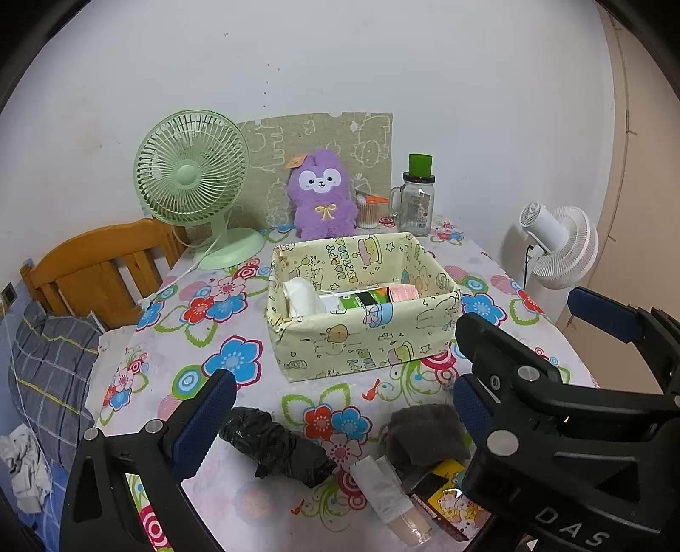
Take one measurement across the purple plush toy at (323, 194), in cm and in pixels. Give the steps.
Real size: about 12.6 cm
Opposite edges: (292, 202), (349, 189)
Size in the image = sqrt((349 - 292)^2 + (202 - 189)^2) = 58 px
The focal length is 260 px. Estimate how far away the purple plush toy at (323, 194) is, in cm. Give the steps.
Depth = focal length * real size / size in the image = 260 * 12.6 / 58 = 56.5 cm
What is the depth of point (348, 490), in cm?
18.8
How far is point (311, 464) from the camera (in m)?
0.18
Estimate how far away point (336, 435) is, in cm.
23.3
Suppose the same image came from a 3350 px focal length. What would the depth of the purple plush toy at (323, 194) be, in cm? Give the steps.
Depth = focal length * real size / size in the image = 3350 * 12.6 / 58 = 727.8 cm
